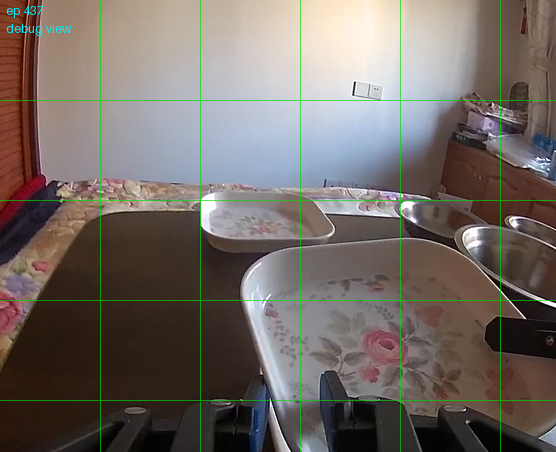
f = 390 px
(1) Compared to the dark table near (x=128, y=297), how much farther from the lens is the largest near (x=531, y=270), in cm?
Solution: ~5.4 cm.
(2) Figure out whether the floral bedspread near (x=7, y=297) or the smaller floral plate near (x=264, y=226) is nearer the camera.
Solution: The smaller floral plate.
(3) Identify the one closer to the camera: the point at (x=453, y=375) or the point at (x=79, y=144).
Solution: The point at (x=453, y=375).
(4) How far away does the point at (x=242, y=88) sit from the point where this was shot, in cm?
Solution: ~205.7 cm.
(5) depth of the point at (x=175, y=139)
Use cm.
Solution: ~210.8 cm.
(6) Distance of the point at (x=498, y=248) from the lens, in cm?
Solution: ~38.8 cm.
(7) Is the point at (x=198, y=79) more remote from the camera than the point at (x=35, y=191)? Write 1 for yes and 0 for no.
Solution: 1
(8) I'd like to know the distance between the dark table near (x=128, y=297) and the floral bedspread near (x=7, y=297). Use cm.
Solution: ~51.2 cm.
